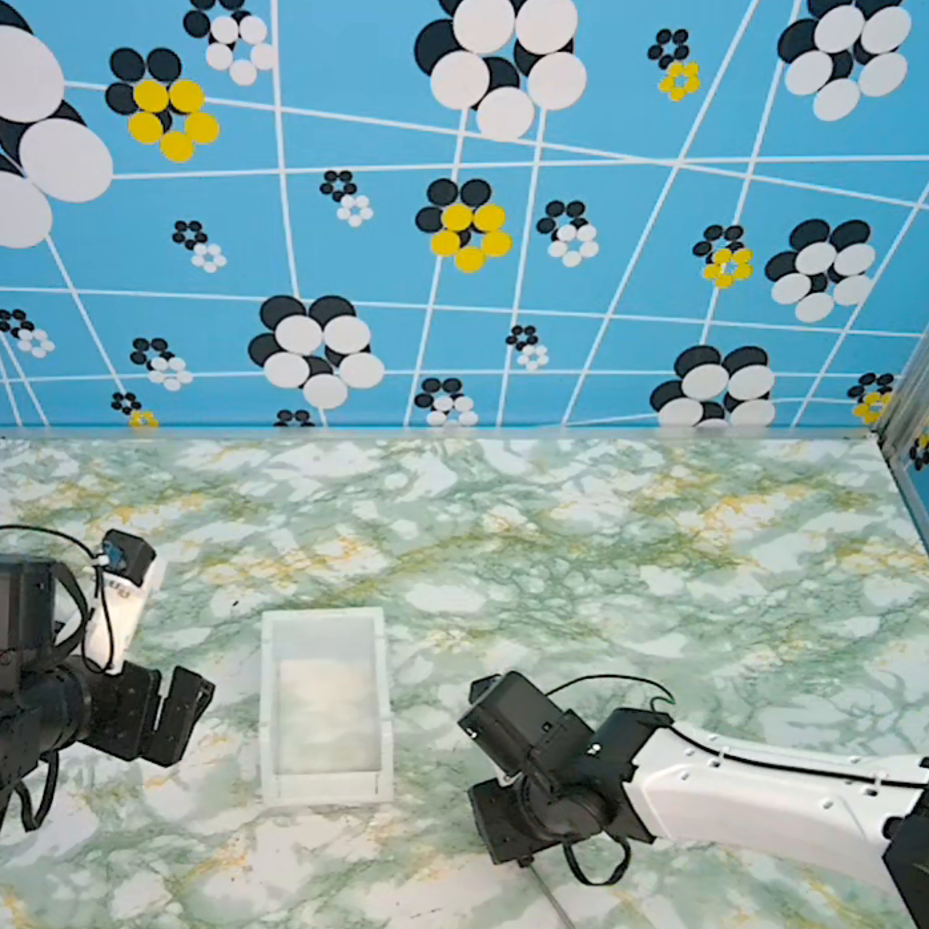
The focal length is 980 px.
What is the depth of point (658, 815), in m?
0.615
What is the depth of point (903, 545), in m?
1.113
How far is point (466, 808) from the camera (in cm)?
92.1
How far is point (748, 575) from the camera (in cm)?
109.1
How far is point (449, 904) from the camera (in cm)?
86.6
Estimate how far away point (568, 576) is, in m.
1.093
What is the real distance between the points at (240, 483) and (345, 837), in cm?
45.2
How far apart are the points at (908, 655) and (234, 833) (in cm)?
71.1
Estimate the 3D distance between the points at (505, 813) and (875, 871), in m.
0.342
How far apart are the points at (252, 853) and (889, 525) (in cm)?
80.2
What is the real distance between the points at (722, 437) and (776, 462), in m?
0.078
